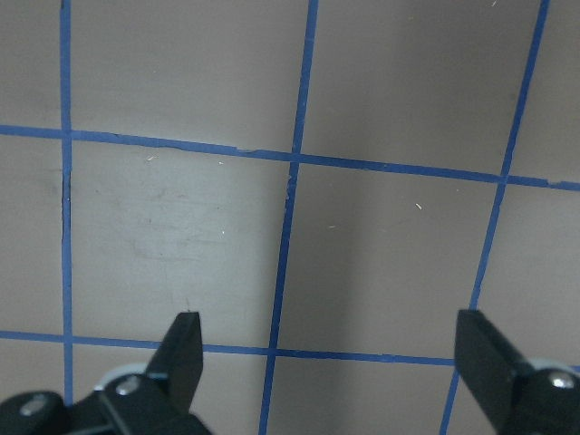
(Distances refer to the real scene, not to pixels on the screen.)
**Question:** Let me check the distance from the point at (371, 326) to the point at (517, 202).
**Answer:** 226 mm.

**Question:** camera to the point at (517, 202) distance pls
**Answer:** 495 mm.

**Question:** I want to know how far the point at (395, 337) is from the camera.
**Answer:** 527 mm.

**Question:** What distance is the point at (80, 185) from the camera at?
**Answer:** 454 mm.

**Question:** What's the depth of the point at (62, 159) in this frame?
**Answer:** 446 mm.

